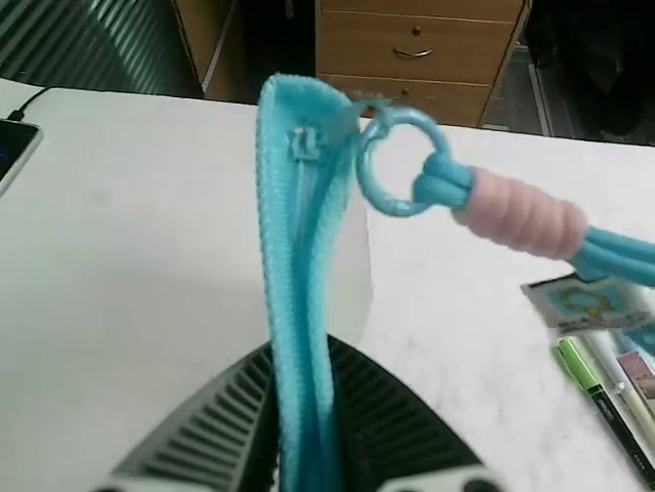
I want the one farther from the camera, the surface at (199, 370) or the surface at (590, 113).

the surface at (590, 113)

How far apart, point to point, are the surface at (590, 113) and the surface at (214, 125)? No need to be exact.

1481 mm

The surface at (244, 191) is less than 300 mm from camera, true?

no

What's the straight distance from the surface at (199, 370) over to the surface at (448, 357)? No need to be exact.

185 mm

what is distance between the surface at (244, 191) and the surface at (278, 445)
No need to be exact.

316 mm

